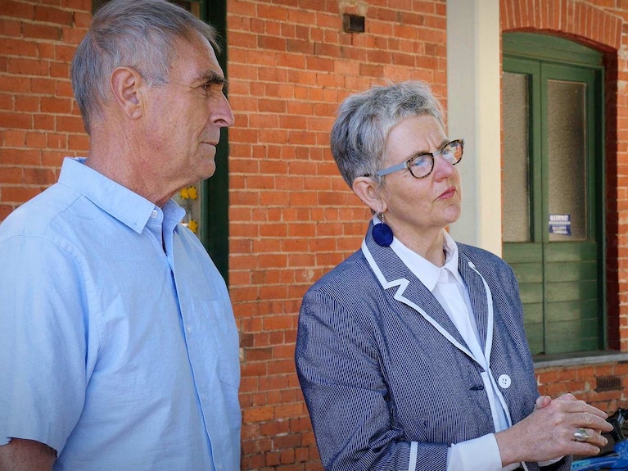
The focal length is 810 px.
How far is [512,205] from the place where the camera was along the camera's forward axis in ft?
22.4

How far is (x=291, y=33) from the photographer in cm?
525

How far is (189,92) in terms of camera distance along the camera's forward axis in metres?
2.07

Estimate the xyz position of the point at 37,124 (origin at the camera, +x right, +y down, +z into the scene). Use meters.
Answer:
(-1.50, -0.61, 4.40)

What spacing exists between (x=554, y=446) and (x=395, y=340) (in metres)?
0.52

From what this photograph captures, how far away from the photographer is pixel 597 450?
2.26 m

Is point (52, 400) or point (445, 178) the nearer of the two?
point (52, 400)

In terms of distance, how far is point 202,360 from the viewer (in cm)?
205

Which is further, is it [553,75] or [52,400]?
[553,75]

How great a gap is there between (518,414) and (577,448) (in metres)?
0.22

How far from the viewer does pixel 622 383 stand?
7.03 metres

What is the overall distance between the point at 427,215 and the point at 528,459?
781mm

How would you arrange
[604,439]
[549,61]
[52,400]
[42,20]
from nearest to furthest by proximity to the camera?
[52,400] < [604,439] < [42,20] < [549,61]

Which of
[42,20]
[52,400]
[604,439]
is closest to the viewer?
[52,400]

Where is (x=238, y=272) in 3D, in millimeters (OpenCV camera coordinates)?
(-468, 229, 5043)

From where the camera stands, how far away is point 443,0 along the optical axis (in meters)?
5.97

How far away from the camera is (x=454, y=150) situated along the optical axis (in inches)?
101

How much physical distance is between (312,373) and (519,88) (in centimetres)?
507

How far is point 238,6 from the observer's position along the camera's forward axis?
16.5 ft

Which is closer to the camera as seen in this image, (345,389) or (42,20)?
(345,389)

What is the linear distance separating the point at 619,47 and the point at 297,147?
339 centimetres

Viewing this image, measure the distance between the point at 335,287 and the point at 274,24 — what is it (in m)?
3.14

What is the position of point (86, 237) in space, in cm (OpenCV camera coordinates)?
(-51, 0, 182)
